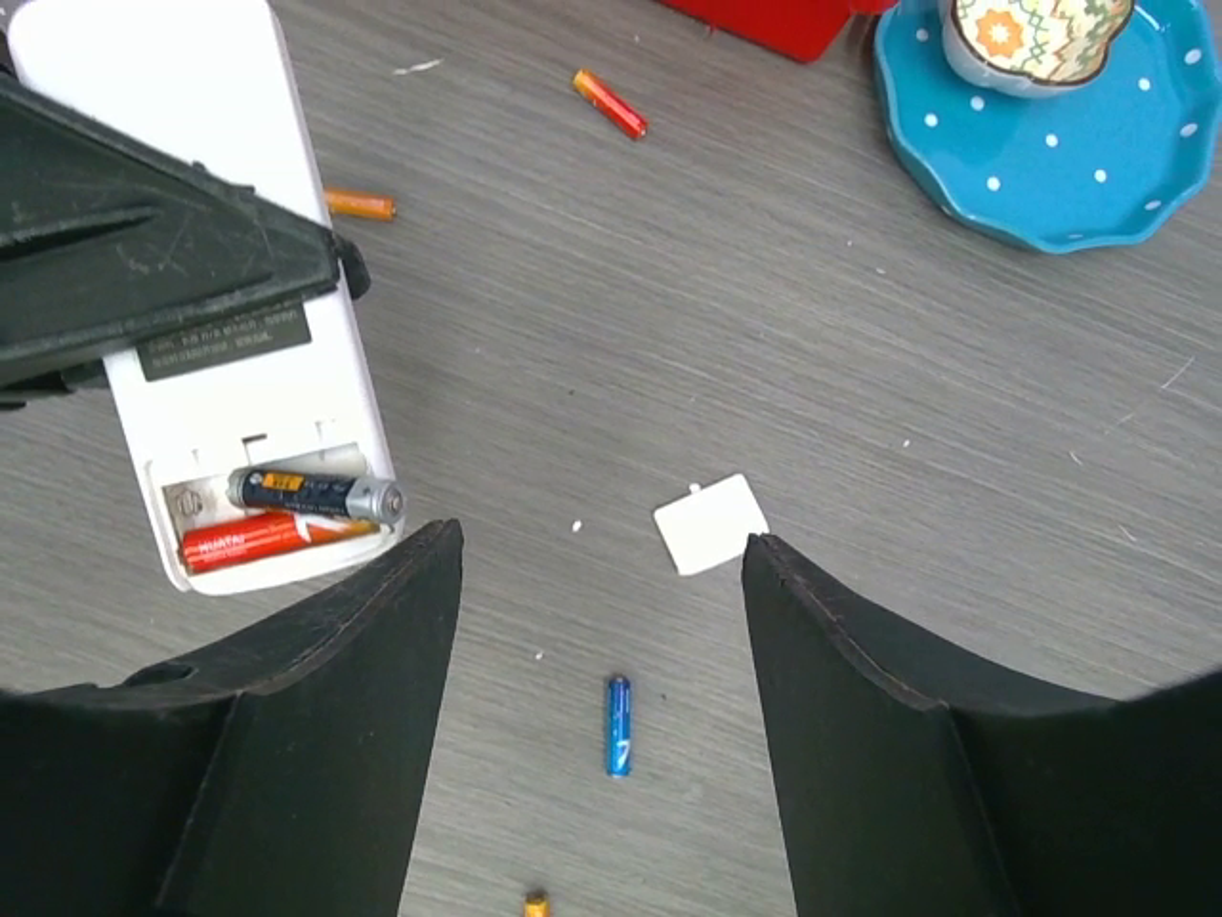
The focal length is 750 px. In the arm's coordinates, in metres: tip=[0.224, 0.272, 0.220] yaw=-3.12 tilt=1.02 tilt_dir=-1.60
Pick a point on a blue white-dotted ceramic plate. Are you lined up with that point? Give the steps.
Blue white-dotted ceramic plate: pixel (1089, 167)
Spot straight below the gripper: (567, 559)
Gap right in the image ~ 0.277 m
Gap up in the image ~ 0.212 m
Image right, in the arm's axes = (cos(yaw), sin(yaw)) = (cos(-3.12), sin(-3.12)) = (-1.000, -0.022)
Image up, in the arm's axes = (-sin(yaw), cos(yaw)) = (0.022, -1.000)
Move = gap right * image right + gap up * image up = 0.277 * (-1.000, -0.022) + 0.212 * (0.022, -1.000) = (-0.272, -0.218) m
Target = tip + move = (0.224, 0.272) + (-0.272, -0.218) = (-0.048, 0.054) m
Length of the move = sqrt((-0.272)**2 + (-0.218)**2) = 0.349 m
Lined up (within 0.02 m)? 0.349 >= 0.02, so no
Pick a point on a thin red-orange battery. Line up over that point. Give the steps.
Thin red-orange battery: pixel (587, 85)
Spot straight below the gripper: (567, 559)
Gap right in the image ~ 0.005 m
Gap up in the image ~ 0.232 m
Image right, in the arm's axes = (cos(yaw), sin(yaw)) = (cos(-3.12), sin(-3.12)) = (-1.000, -0.022)
Image up, in the arm's axes = (-sin(yaw), cos(yaw)) = (0.022, -1.000)
Move = gap right * image right + gap up * image up = 0.005 * (-1.000, -0.022) + 0.232 * (0.022, -1.000) = (0.000, -0.232) m
Target = tip + move = (0.224, 0.272) + (0.000, -0.232) = (0.224, 0.040) m
Length of the move = sqrt(0.000**2 + (-0.232)**2) = 0.232 m
Lined up before the move (within 0.02 m)? 0.232 >= 0.02, so no
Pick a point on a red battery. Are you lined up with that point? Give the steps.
Red battery: pixel (249, 539)
Spot straight below the gripper: (567, 559)
Gap right in the image ~ -0.079 m
Gap up in the image ~ 0.002 m
Image right, in the arm's axes = (cos(yaw), sin(yaw)) = (cos(-3.12), sin(-3.12)) = (-1.000, -0.022)
Image up, in the arm's axes = (-sin(yaw), cos(yaw)) = (0.022, -1.000)
Move = gap right * image right + gap up * image up = -0.079 * (-1.000, -0.022) + 0.002 * (0.022, -1.000) = (0.079, 0.000) m
Target = tip + move = (0.224, 0.272) + (0.079, 0.000) = (0.303, 0.272) m
Length of the move = sqrt(0.079**2 + 0.000**2) = 0.079 m
Lined up (within 0.02 m)? 0.079 >= 0.02, so no
